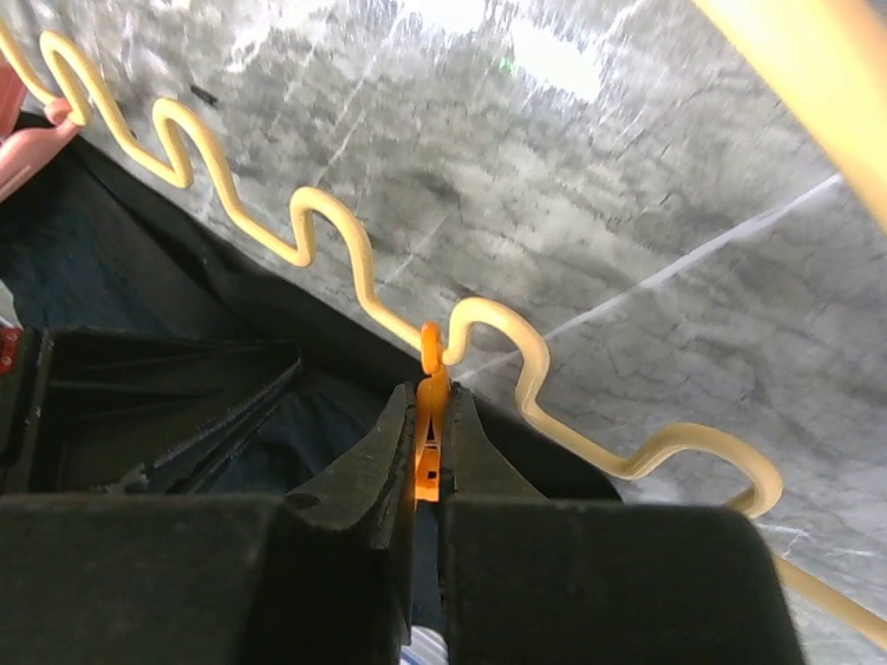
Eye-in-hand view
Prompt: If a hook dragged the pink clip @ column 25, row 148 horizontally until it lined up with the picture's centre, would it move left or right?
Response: right

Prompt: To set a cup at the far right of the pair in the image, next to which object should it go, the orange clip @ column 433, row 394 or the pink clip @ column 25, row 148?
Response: the orange clip

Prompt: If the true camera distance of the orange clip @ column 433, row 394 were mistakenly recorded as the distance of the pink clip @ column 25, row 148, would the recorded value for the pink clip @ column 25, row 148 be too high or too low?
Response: too low

